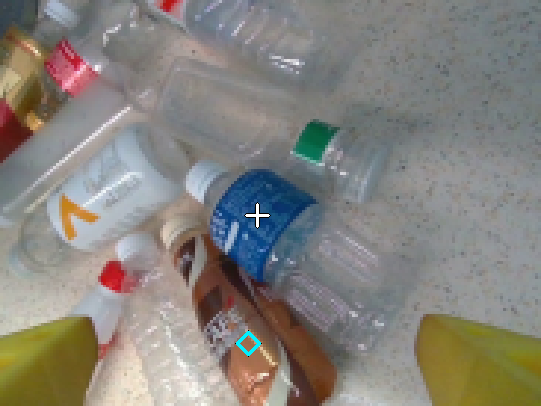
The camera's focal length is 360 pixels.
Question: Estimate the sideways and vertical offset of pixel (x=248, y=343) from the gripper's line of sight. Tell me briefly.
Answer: Just 2 millimetres to the left and 94 millimetres down.

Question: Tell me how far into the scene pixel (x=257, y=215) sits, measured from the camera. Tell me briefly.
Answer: Approximately 210 millimetres.

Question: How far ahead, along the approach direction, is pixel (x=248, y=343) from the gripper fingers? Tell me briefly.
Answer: Roughly 81 millimetres.

